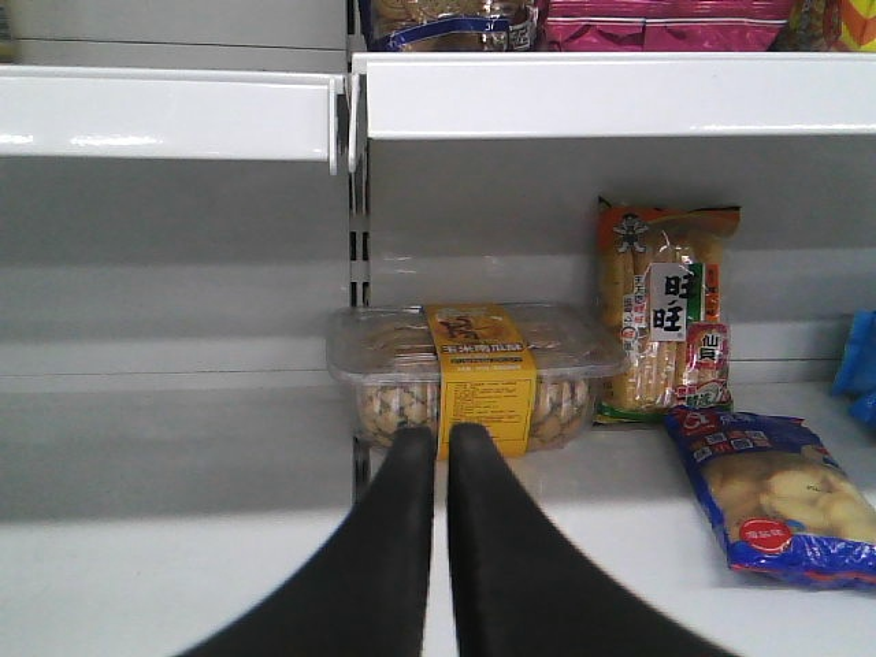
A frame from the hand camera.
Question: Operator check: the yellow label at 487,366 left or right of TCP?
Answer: Right

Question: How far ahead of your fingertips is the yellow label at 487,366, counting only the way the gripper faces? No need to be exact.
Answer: 14 in

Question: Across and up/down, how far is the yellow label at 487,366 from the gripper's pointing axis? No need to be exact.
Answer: 2 in to the right, then 6 in down

